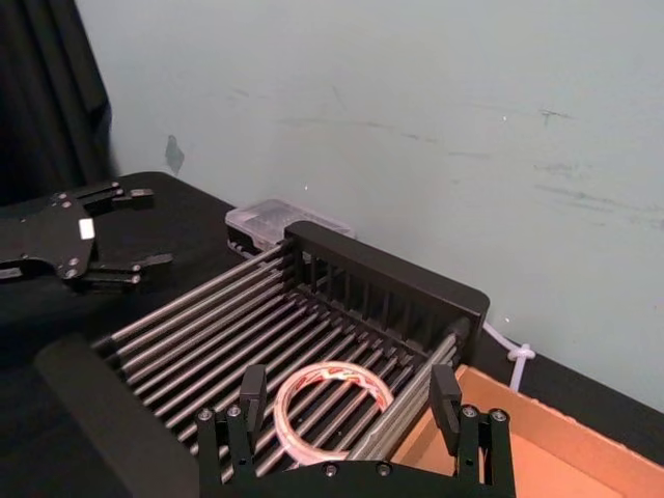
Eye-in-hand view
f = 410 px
How far off is the white tape @ (332, 367) from the point at (48, 381)? about 20.2 cm
Less than 15 cm from the camera: is that where the point at (77, 291) is? no
How much distance separates the camera from the white tape @ (332, 367)? about 34.7 cm
